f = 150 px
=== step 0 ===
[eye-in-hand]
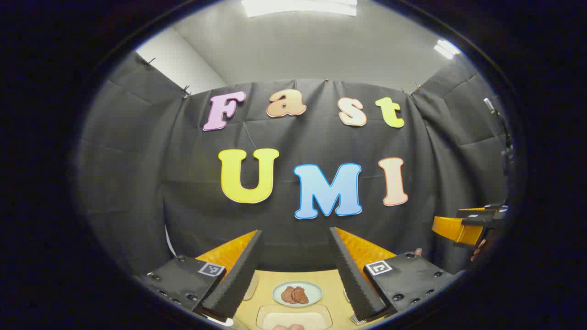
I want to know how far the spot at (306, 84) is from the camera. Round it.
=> approx. 90 centimetres
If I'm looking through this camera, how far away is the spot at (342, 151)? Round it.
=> approx. 78 centimetres
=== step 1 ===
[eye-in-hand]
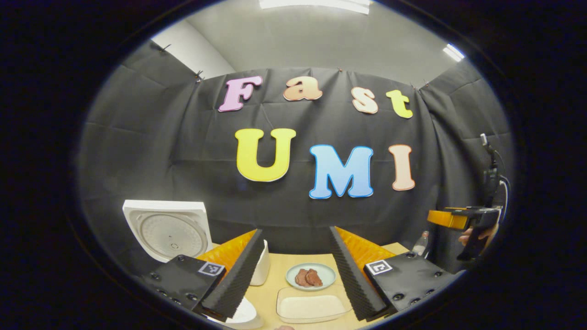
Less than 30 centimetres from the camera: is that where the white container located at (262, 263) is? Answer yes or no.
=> no
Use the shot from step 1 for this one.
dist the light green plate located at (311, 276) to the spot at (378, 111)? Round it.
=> approx. 112 centimetres
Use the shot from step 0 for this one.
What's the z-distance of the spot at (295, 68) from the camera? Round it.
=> approx. 174 centimetres
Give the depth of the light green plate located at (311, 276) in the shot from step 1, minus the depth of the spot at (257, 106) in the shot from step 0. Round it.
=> -42 centimetres
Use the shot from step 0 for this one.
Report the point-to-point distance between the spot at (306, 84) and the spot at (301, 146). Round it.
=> approx. 56 centimetres
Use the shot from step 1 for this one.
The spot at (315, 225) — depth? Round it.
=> approx. 77 centimetres
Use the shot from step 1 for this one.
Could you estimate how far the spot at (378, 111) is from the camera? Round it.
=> approx. 80 centimetres
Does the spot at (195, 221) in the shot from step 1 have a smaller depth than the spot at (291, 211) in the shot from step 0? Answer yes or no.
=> yes
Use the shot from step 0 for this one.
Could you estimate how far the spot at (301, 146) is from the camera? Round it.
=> approx. 80 centimetres
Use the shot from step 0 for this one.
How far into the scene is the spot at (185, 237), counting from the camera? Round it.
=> approx. 68 centimetres
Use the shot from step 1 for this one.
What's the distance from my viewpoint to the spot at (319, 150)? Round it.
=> approx. 80 centimetres
